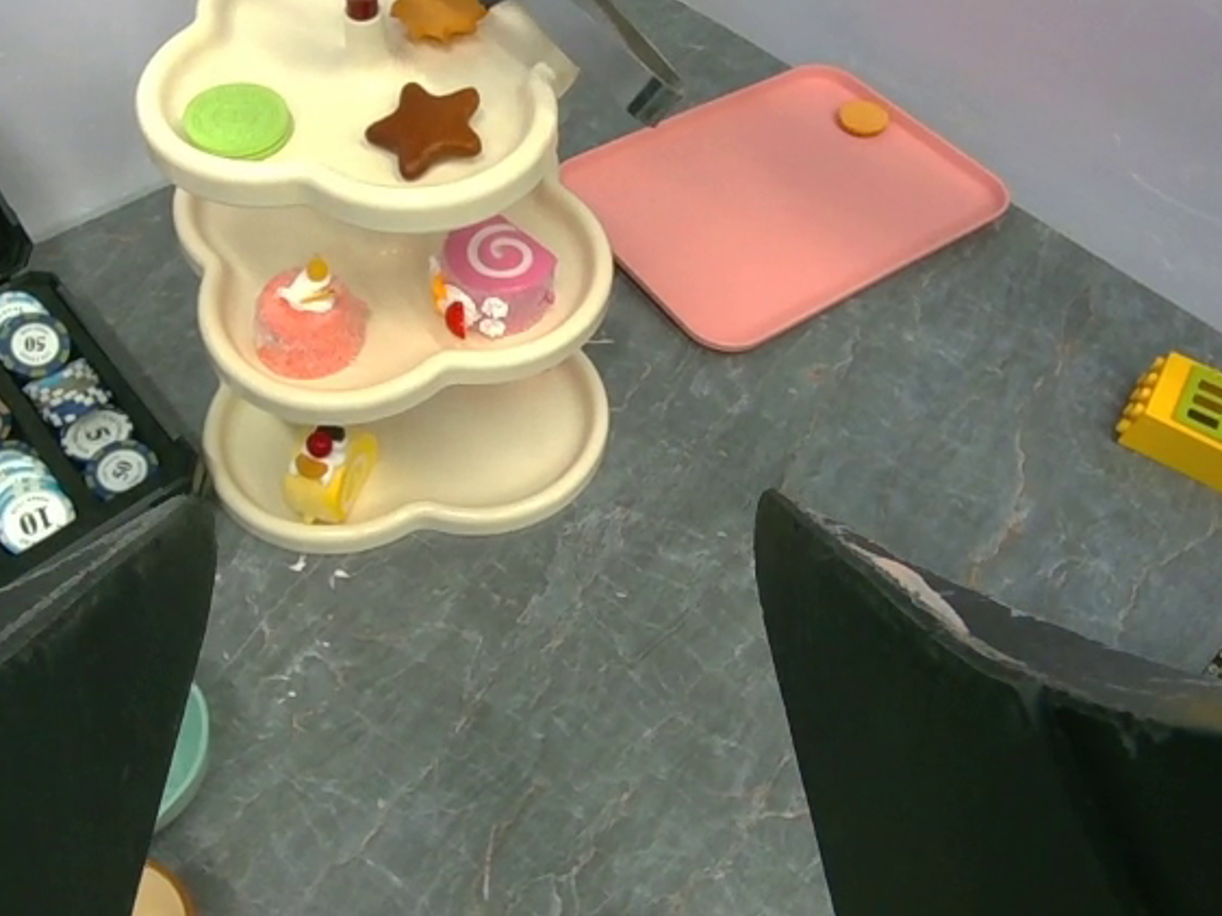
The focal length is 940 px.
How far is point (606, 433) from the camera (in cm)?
57.7
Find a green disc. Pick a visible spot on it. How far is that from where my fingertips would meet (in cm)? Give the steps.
Where the fingertips would meet: pixel (480, 517), depth: about 14.9 cm
Green disc: pixel (237, 120), depth: about 39.3 cm
Forward = object depth - fingertip depth = 39.3 - 14.9 = 24.4 cm
Right of the fingertips: about -10.5 cm
Down from the fingertips: about -13.6 cm
Total distance = sqrt(forward^2 + right^2 + down^2) = sqrt(24.4^2 + (-10.5)^2 + (-13.6)^2) = 29.8 cm
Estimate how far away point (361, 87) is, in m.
0.41
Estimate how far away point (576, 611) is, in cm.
52.1
